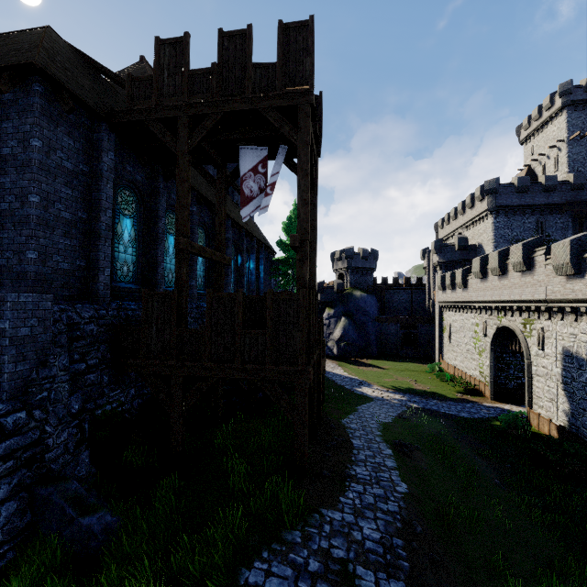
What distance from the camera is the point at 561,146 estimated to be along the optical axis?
41844mm

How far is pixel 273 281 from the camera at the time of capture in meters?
63.9

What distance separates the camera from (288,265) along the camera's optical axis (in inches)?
1224

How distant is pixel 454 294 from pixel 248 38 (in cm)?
3103

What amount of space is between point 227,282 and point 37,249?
12.6 m

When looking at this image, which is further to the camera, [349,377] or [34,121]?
[349,377]

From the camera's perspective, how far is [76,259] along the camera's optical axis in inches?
355

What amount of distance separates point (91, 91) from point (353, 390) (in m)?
26.6

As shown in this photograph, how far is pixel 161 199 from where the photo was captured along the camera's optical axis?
1257 cm

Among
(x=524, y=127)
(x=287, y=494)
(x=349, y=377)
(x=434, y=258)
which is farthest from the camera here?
(x=524, y=127)

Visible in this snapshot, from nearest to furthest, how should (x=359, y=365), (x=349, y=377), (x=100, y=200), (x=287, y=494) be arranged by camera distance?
(x=287, y=494)
(x=100, y=200)
(x=349, y=377)
(x=359, y=365)

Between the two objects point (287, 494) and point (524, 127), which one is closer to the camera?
point (287, 494)

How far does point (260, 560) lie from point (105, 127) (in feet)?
40.7

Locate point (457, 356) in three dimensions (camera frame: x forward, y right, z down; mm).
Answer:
(32531, 18146, 6964)

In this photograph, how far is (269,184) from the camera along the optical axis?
11188 mm

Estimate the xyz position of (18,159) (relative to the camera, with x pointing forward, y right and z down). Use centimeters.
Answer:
(785, -735, -359)

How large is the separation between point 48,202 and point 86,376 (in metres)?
4.96

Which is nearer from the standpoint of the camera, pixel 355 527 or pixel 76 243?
pixel 355 527

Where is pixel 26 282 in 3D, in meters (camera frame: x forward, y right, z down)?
(7.69, -7.00, -0.30)

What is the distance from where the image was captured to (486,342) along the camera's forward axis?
26.0m

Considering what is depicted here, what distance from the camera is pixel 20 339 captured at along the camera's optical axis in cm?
642

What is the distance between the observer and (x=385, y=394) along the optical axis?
2602 centimetres

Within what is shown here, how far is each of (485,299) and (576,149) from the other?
34.3m
